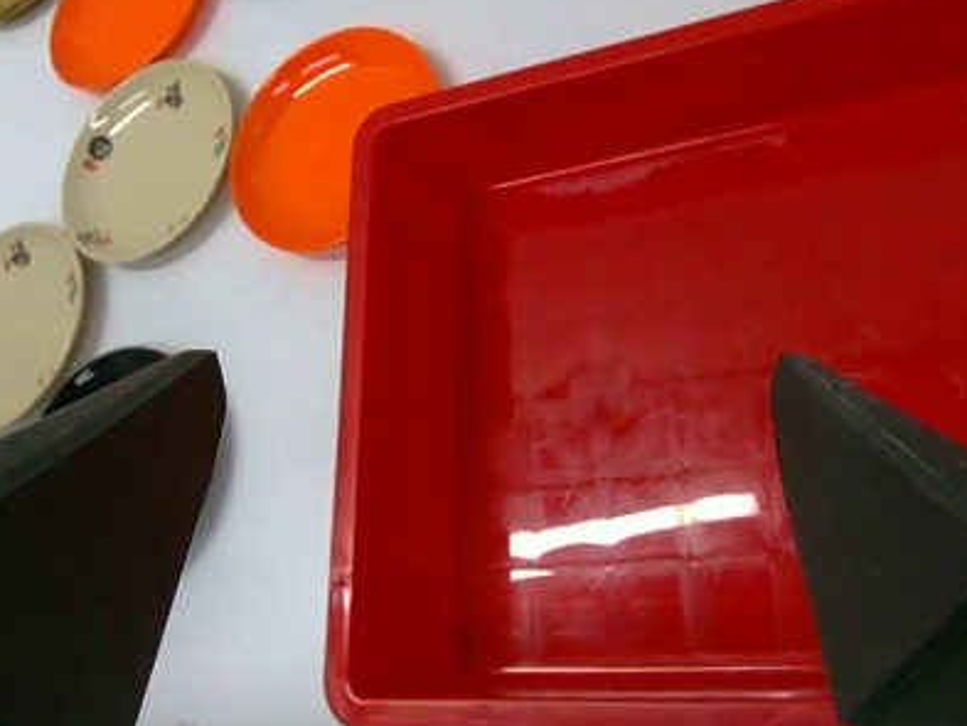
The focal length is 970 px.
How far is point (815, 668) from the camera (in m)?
0.39
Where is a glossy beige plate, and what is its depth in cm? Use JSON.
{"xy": [6, 321], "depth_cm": 67.4}
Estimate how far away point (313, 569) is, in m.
0.51
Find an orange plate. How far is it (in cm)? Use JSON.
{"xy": [291, 175], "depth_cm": 60.6}
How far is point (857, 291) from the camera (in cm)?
44.1
